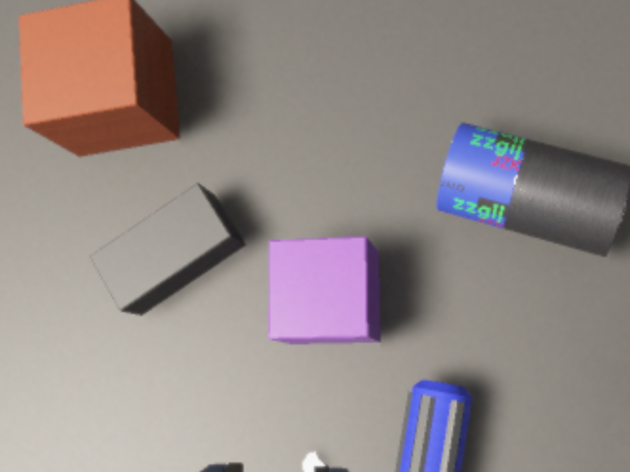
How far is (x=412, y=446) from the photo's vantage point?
281mm

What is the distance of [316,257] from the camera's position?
0.934 ft

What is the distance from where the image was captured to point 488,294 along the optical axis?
304 millimetres

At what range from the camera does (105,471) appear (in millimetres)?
322

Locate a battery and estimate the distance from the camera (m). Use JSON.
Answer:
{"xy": [533, 189], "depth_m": 0.275}

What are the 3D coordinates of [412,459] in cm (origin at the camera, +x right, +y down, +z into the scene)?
(3.3, 7.5, 27.9)

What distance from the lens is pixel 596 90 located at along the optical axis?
30.9 centimetres

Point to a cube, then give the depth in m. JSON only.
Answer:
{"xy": [324, 292], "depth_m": 0.282}

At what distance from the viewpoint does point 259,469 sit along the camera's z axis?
1.017 ft

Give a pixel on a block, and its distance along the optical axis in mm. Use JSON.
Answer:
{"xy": [166, 250], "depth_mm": 311}

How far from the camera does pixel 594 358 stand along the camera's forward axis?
29.3cm

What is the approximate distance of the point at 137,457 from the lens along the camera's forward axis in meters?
0.320

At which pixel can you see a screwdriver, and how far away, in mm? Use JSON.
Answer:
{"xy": [431, 463], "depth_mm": 277}
